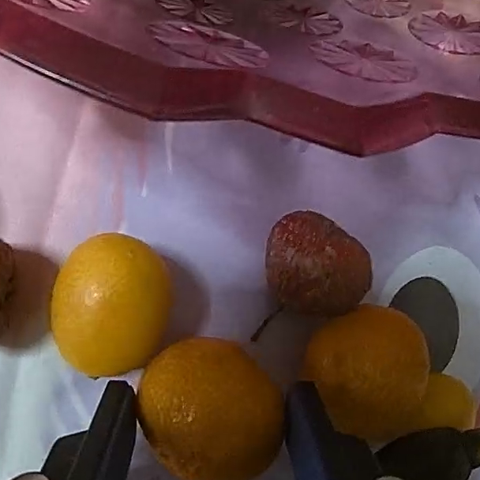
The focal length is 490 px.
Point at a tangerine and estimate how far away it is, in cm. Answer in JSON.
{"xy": [210, 410], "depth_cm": 10.9}
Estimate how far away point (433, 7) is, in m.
0.133
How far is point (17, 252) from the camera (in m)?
0.131
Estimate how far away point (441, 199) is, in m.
0.173
